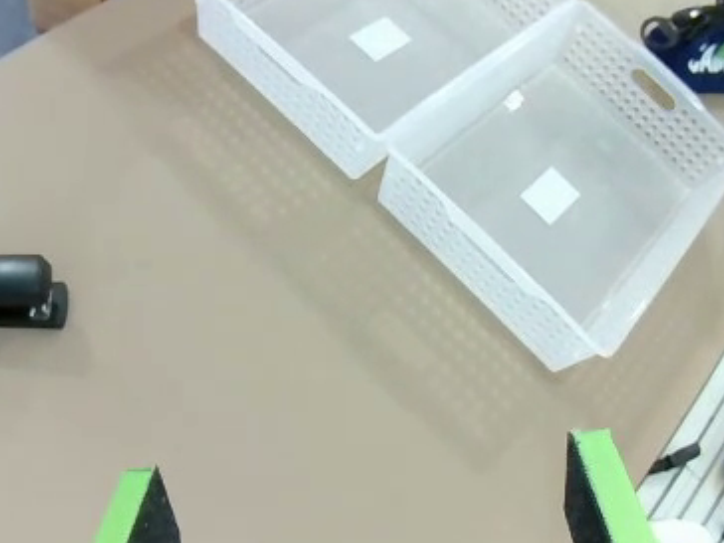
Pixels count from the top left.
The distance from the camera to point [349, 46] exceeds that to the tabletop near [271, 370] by 14.3 centimeters.
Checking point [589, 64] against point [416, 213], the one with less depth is point [416, 213].
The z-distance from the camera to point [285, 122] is 57.1 centimeters.
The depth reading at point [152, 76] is 55.9 centimeters.
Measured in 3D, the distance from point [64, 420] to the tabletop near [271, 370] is 14.2 centimeters.
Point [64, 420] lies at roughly 43.0 centimeters from the camera.
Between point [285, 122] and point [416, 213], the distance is 13.4 centimeters.
